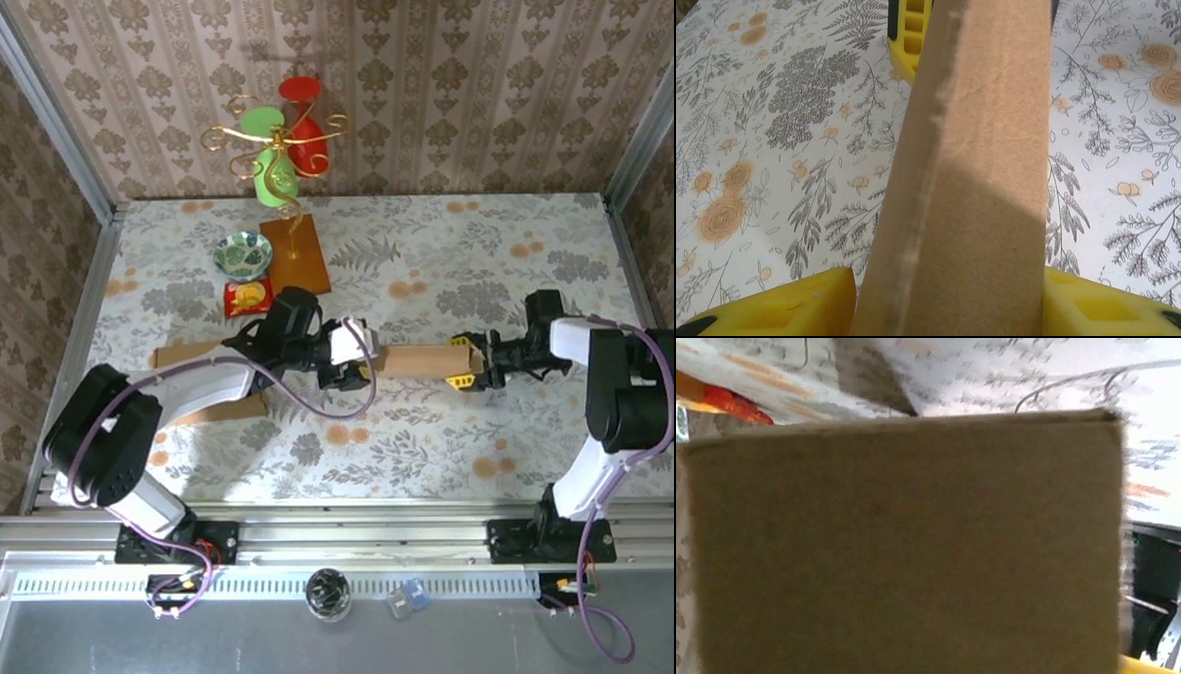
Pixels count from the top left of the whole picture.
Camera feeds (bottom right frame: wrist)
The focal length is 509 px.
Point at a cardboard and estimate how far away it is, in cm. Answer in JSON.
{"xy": [908, 594], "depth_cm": 5.3}
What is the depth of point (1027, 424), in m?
0.051
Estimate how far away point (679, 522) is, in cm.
84.4
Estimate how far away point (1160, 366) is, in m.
0.088
